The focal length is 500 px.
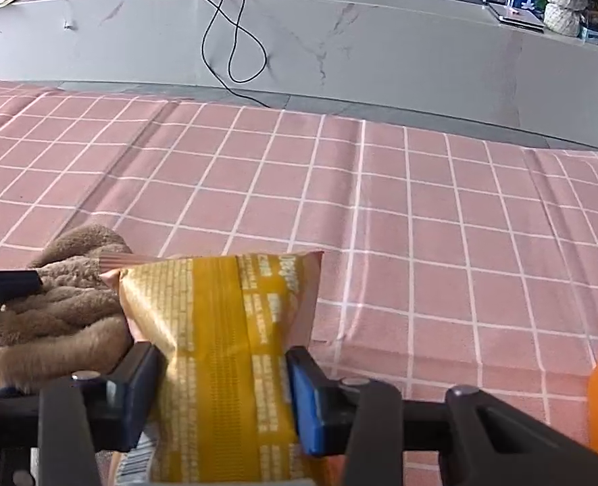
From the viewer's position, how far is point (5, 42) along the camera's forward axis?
144.7cm

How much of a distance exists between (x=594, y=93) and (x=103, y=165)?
1.403 m

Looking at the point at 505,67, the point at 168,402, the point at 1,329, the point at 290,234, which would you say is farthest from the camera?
the point at 505,67

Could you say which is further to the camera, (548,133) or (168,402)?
(548,133)

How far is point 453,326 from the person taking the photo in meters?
0.270

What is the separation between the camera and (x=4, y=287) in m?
0.186

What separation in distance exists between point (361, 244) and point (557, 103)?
1.284m

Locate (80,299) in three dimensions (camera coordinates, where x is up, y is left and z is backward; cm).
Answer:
(-2.4, 9.1, -19.8)

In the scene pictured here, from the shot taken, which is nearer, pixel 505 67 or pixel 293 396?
pixel 293 396

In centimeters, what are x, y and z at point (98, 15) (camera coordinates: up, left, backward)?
(70.8, 59.7, -135.8)

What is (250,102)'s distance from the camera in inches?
55.72

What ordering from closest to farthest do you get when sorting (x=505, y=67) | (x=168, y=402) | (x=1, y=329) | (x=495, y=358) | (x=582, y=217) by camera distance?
(x=168, y=402) → (x=1, y=329) → (x=495, y=358) → (x=582, y=217) → (x=505, y=67)

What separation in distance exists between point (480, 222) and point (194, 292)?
0.878 feet

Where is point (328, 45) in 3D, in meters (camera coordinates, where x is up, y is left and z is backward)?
(0.546, -0.092, -1.336)

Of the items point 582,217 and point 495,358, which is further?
point 582,217

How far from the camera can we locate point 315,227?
0.330 m

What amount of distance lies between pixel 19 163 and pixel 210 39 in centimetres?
112.0

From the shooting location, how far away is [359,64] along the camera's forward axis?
1.354m

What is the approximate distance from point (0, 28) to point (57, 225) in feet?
5.154

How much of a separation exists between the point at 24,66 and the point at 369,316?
1.703 m

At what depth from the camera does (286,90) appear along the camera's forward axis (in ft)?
4.725

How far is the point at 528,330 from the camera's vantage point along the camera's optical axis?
0.269m

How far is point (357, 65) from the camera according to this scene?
1358 millimetres
